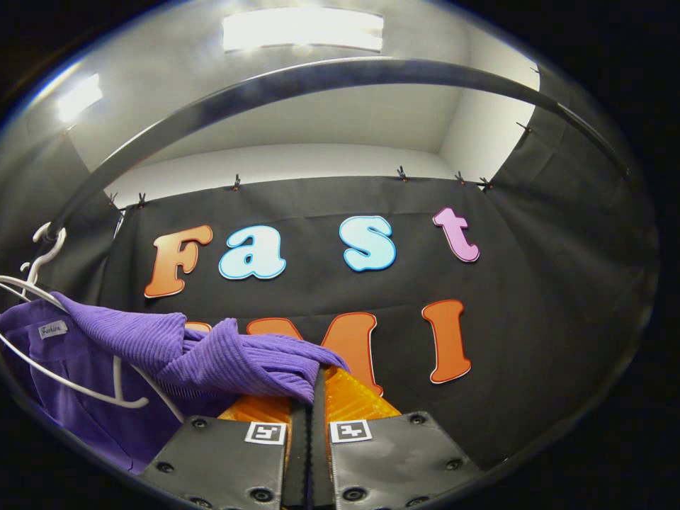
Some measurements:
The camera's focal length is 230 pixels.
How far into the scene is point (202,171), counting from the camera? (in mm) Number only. 782
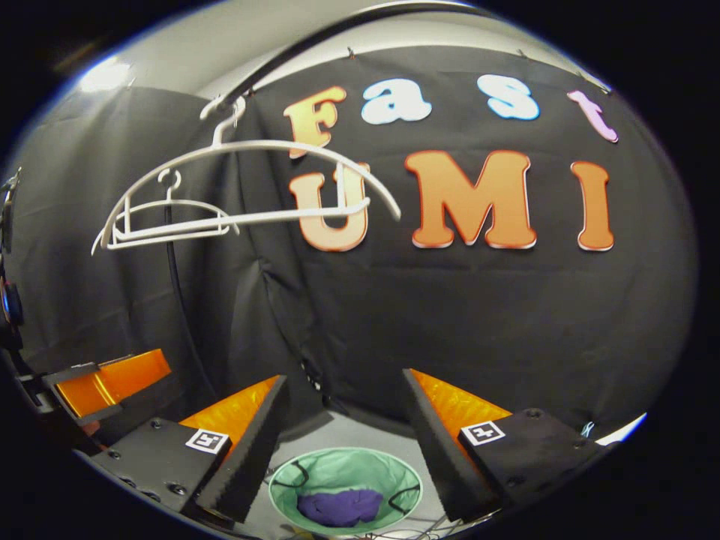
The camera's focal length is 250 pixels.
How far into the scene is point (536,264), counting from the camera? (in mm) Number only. 590
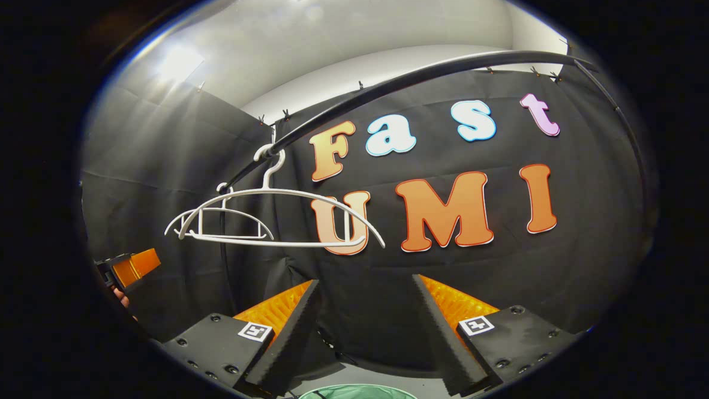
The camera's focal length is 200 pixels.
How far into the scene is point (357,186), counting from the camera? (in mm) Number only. 895
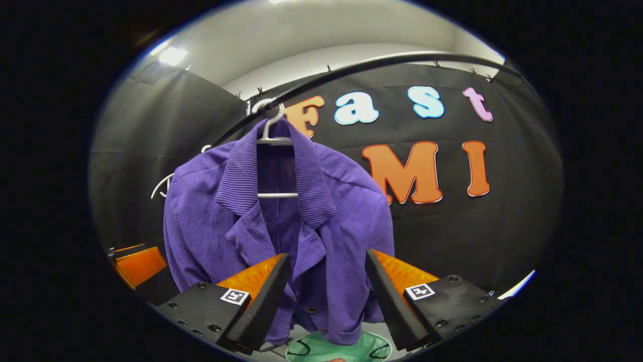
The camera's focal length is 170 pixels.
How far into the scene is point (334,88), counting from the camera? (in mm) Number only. 844
